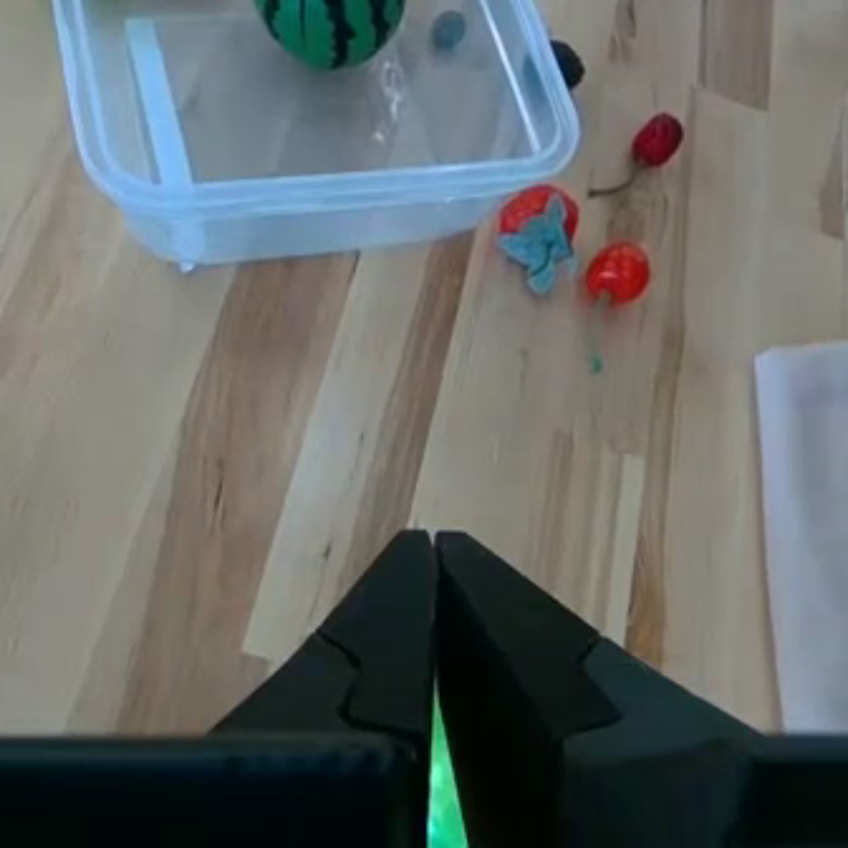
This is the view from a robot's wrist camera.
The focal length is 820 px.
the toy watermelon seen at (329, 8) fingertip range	27.1 centimetres
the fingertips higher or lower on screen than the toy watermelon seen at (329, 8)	lower
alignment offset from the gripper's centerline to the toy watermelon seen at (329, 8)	left: 2.8 centimetres and up: 10.1 centimetres
